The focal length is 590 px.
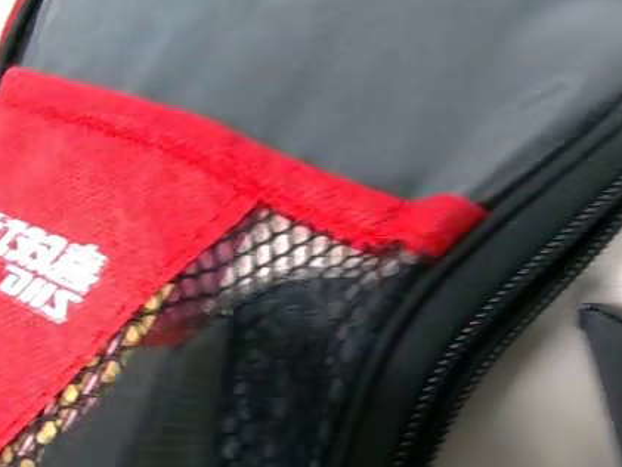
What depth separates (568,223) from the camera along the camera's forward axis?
0.10m

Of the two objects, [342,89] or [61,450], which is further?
[342,89]

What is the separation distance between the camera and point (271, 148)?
0.12 meters

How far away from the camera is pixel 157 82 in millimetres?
143

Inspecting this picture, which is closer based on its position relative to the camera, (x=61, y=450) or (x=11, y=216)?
(x=61, y=450)

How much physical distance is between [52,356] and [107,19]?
0.299 feet

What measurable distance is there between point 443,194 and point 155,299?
0.06 m

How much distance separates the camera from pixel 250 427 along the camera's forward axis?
3.74 inches

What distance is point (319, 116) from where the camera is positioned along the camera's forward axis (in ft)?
0.40

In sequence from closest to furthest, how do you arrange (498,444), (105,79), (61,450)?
(61,450) → (498,444) → (105,79)

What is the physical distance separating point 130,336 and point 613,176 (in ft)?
0.30

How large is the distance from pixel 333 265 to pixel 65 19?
0.11 metres

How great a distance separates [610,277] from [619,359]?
0.083 feet

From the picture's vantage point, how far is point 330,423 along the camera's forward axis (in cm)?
9.1

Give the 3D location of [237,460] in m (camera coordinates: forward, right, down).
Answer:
(0.093, -0.012, 0.037)

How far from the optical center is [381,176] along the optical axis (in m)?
0.11

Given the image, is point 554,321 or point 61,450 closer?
point 61,450

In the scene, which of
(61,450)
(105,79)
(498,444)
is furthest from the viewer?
(105,79)

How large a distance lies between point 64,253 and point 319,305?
0.190 ft

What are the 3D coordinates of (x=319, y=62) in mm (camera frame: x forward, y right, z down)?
(129, 2, -37)

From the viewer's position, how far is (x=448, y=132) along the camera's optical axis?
0.11 m

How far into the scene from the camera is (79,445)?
65mm

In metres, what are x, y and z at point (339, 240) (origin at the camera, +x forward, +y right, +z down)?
(0.102, 0.005, 0.001)
